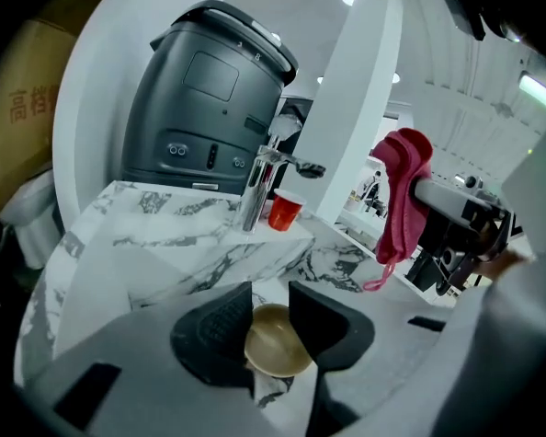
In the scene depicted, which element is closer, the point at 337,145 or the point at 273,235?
the point at 273,235

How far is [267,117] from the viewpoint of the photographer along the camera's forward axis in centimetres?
50.0

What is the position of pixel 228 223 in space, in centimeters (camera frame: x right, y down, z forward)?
(-8.3, 0.9, 25.3)

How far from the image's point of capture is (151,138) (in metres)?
0.28

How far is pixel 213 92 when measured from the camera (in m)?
0.31

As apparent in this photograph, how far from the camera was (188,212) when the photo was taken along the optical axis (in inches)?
8.58

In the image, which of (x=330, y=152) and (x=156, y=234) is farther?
(x=330, y=152)

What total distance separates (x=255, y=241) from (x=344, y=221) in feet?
2.54

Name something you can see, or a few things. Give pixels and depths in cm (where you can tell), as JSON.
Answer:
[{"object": "small golden-brown bowl", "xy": [275, 341]}, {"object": "chrome tap", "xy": [255, 189], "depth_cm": 21.6}, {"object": "marble counter", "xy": [168, 247], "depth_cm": 14.8}, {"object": "tall dark grey bin", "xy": [209, 100], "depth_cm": 31.9}, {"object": "red cup", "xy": [285, 209], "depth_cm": 27.8}]

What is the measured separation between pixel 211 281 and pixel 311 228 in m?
0.27

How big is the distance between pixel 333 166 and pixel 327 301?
1.569 feet

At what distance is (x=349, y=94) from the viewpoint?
36.8 cm

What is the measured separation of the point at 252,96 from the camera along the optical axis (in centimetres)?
40.0

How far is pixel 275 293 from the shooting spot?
30.6 centimetres

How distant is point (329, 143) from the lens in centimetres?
45.2

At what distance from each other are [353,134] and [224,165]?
465 millimetres

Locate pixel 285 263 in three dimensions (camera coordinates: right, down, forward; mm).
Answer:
(31, 110, 333)
